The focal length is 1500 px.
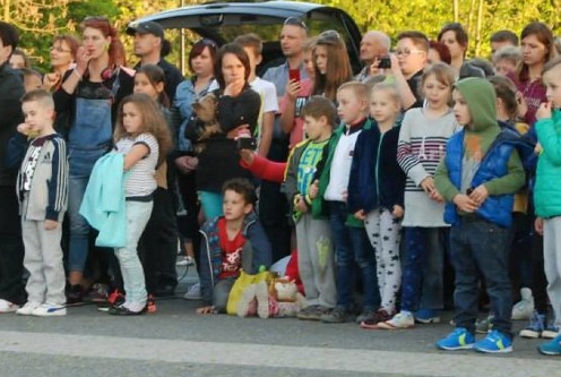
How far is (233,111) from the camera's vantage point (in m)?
12.4

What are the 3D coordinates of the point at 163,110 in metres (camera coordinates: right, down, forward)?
(-1.01, -0.67, 12.91)

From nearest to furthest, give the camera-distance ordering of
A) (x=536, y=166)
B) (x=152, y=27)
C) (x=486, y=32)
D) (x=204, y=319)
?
(x=536, y=166)
(x=204, y=319)
(x=152, y=27)
(x=486, y=32)

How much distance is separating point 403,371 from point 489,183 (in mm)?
1650

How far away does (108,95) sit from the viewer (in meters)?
12.6

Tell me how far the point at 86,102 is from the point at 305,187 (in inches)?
90.3

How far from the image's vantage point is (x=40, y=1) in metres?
40.5

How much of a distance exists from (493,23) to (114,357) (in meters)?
29.8

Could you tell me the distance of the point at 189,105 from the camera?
1312 cm

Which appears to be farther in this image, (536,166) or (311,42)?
(311,42)

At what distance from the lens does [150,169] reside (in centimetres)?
1191

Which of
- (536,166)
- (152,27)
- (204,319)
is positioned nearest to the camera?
(536,166)

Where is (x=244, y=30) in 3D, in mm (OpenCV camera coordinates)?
(-413, -1837, 17429)

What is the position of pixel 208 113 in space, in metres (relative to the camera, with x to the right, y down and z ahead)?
(-0.59, -0.62, 12.42)

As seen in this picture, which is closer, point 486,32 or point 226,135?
point 226,135

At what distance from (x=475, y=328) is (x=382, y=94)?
1.89 metres

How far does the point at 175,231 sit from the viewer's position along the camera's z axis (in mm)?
12904

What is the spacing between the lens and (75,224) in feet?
40.5

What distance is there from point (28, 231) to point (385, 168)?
287 centimetres

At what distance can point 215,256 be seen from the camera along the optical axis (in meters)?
12.0

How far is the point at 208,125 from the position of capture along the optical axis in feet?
40.9

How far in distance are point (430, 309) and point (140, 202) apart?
2541mm
